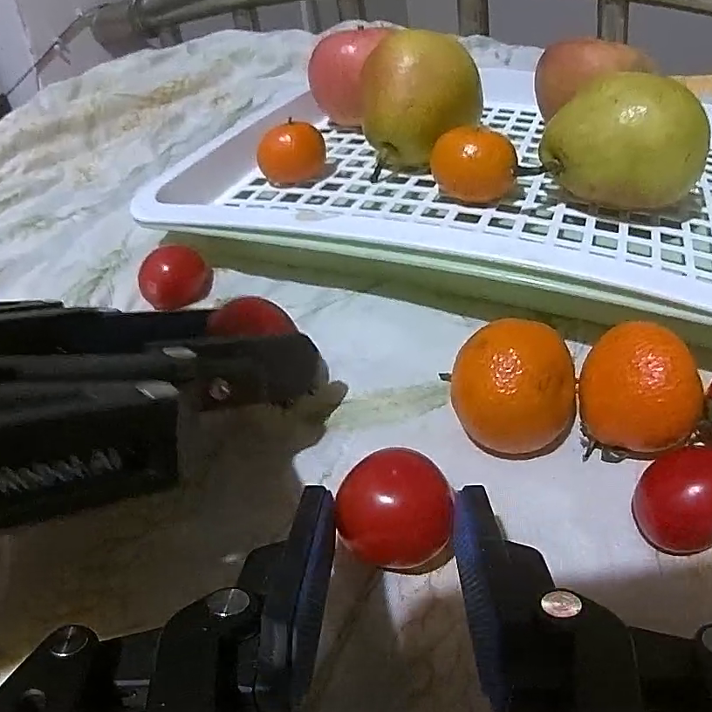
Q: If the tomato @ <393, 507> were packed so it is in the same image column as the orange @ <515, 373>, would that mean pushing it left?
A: No.
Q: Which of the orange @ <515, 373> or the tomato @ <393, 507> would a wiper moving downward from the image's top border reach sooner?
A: The orange.
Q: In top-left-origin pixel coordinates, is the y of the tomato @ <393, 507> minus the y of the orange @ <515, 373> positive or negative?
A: Positive.
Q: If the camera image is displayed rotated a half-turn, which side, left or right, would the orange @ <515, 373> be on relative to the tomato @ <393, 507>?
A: Left.
